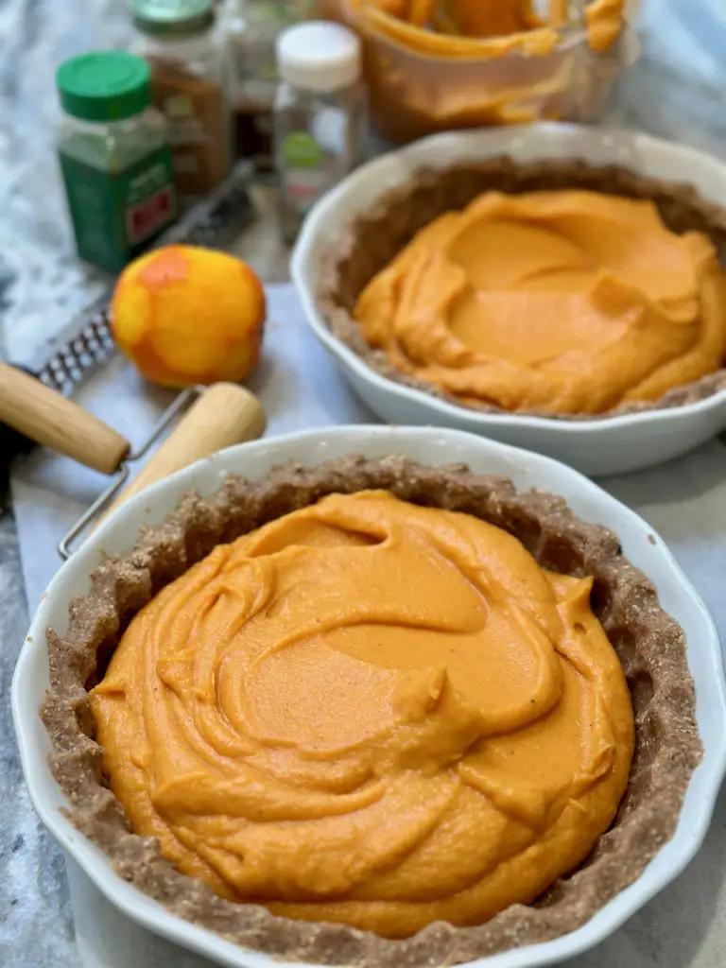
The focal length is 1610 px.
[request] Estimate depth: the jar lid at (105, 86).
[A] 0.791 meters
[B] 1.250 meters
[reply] A
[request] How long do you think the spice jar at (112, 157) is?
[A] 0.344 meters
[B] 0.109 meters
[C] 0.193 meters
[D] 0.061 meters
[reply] B
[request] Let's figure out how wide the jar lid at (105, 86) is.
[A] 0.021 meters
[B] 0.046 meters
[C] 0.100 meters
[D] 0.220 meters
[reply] B
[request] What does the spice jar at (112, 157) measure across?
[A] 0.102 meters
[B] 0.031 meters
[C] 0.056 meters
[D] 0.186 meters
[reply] C
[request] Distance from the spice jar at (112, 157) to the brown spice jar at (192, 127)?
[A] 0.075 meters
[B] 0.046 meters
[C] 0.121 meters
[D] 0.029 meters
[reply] A
